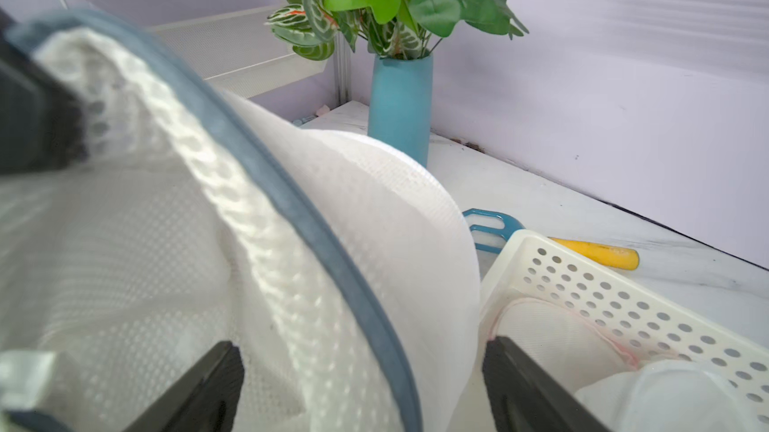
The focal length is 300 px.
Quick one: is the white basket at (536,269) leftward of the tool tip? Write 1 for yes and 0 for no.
0
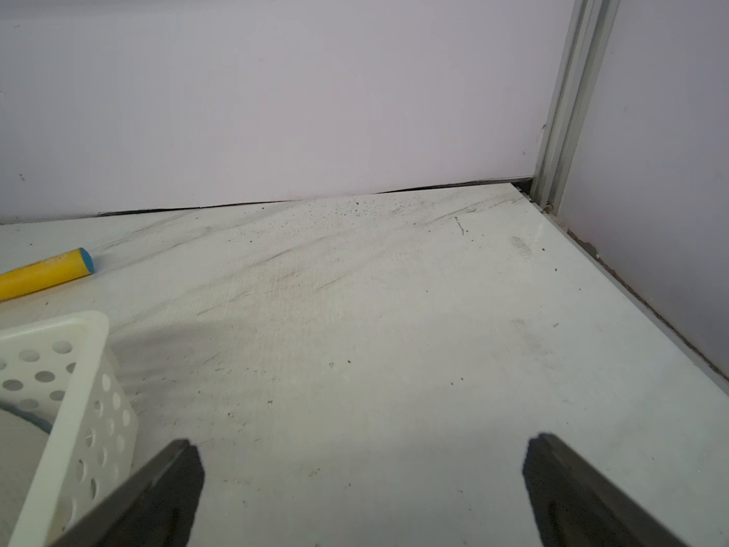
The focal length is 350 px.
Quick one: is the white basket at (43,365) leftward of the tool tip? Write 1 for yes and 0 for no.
1
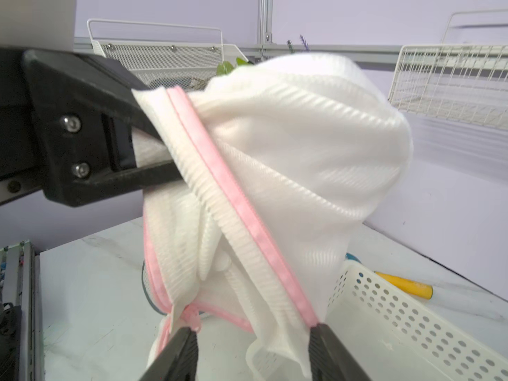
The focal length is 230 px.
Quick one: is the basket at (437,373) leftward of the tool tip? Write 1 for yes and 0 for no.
0
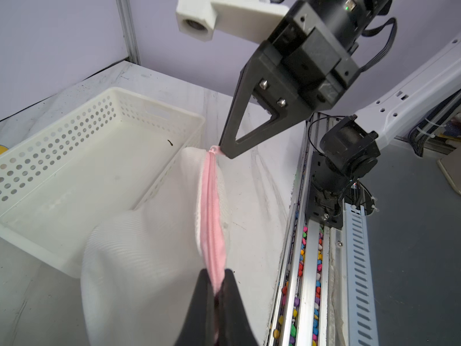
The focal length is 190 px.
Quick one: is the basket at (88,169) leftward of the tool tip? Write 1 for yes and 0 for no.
1
